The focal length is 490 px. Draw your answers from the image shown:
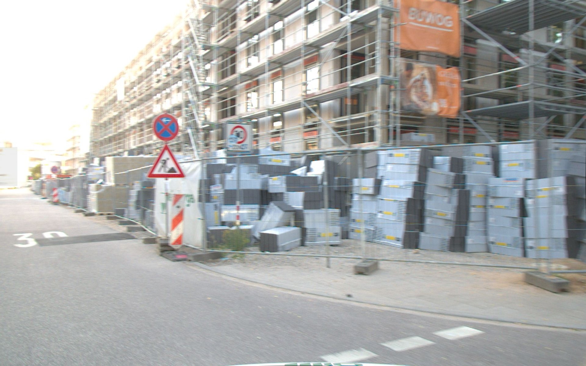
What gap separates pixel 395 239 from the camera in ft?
40.8

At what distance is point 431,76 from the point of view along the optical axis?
16.0m

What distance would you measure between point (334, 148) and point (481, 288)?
39.3 ft

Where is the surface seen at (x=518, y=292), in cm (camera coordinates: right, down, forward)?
(325, 157, 726)

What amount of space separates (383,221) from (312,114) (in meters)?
9.08

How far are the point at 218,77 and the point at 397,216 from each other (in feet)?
66.9

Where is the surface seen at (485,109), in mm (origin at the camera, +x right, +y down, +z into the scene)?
(7262, -2631, 19118)

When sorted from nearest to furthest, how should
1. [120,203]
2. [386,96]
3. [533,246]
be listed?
[533,246] → [386,96] → [120,203]

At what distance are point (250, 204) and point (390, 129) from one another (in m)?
6.74

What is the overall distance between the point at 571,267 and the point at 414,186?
380 cm

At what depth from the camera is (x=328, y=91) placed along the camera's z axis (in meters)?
19.4

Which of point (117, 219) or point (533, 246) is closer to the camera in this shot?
point (533, 246)

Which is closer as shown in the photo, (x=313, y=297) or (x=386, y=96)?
(x=313, y=297)

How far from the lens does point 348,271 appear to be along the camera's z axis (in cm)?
912

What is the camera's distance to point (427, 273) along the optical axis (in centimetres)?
872

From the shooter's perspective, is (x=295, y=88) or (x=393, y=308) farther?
(x=295, y=88)

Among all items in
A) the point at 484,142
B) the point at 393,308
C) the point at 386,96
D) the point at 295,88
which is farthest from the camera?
the point at 295,88

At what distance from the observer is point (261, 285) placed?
8.08 metres

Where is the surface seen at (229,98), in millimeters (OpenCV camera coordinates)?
(-3755, -4262, 27009)

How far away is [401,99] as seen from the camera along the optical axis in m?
15.4

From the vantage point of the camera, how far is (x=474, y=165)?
1361 cm

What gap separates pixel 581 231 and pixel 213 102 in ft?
75.2

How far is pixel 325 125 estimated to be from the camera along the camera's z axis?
1960 cm
